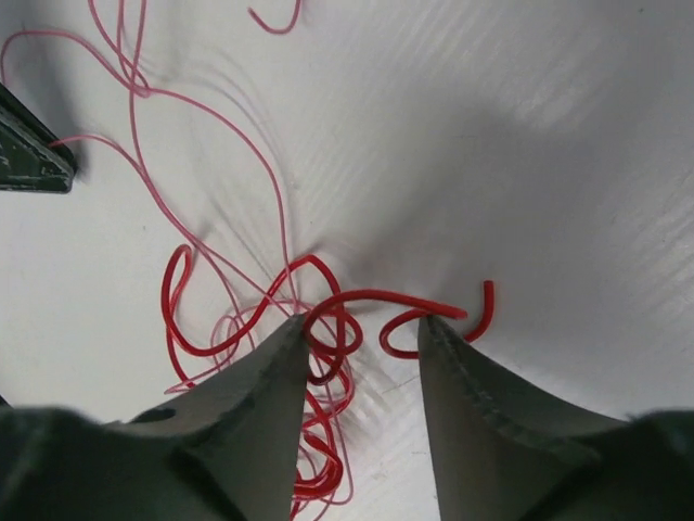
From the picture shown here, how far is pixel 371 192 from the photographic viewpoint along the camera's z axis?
0.143 metres

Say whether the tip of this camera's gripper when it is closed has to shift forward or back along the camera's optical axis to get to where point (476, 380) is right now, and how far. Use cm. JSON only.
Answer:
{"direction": "back", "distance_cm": 6.2}

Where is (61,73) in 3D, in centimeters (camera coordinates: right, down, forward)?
(-11.4, -7.5, 19.1)

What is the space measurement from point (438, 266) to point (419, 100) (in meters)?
0.048

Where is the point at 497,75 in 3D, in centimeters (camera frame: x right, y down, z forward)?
(3.7, -4.6, 11.4)

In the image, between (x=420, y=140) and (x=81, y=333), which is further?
(x=81, y=333)

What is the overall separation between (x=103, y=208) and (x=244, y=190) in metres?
0.083

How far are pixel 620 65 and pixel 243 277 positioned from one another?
139 millimetres

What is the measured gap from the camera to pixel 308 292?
170 millimetres

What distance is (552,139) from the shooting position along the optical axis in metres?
0.113

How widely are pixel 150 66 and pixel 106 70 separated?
0.077 feet

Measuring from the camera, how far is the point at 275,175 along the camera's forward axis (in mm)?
158

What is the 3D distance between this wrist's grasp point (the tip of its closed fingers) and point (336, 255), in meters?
0.024

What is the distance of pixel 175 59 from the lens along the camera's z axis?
16.1 cm

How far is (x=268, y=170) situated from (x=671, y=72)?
115mm

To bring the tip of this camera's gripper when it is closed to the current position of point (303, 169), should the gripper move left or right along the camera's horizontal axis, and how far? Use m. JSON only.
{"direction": "left", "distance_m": 0.020}

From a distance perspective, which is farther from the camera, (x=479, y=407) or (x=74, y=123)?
(x=74, y=123)

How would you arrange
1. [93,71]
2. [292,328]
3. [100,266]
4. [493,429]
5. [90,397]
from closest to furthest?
[493,429] → [292,328] → [93,71] → [100,266] → [90,397]

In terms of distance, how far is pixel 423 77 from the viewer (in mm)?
123

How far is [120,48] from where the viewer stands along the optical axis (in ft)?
0.563

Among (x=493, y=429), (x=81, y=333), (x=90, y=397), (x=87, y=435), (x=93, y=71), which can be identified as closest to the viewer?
(x=87, y=435)

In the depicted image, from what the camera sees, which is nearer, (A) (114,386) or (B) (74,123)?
(B) (74,123)

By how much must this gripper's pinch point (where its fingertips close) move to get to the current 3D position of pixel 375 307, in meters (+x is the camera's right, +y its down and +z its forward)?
(0.004, -0.003, 0.009)

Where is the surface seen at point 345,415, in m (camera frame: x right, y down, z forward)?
(0.000, 0.061, 0.184)

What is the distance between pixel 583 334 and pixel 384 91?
88 millimetres

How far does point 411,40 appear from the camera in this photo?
122 mm

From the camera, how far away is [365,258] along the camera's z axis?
0.153 m
